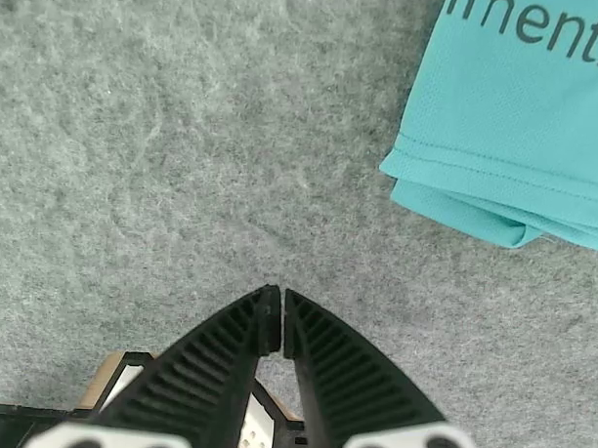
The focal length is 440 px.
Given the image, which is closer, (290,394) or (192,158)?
(192,158)

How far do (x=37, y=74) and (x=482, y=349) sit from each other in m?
0.261

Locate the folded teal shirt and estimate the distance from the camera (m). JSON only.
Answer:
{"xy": [518, 121], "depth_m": 0.170}

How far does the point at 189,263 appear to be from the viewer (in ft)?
0.758

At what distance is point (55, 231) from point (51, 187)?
2.4 cm

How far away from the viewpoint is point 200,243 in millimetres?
226

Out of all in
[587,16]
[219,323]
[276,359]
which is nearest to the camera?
[219,323]

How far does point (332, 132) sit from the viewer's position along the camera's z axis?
19.8 centimetres

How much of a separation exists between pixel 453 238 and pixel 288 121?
10.0 centimetres

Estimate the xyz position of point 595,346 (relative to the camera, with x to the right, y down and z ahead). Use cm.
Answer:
(16.7, 6.9, 24.3)

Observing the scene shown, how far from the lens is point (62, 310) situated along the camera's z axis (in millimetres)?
249

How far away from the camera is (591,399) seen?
0.261 m

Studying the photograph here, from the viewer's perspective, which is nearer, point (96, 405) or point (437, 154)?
point (437, 154)

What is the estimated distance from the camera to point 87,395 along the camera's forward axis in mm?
277

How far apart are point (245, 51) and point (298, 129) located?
0.039 meters

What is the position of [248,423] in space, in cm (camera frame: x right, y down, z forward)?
(-3.0, 11.8, 26.2)

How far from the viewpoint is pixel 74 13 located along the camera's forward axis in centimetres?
18.2

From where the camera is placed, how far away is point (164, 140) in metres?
0.203
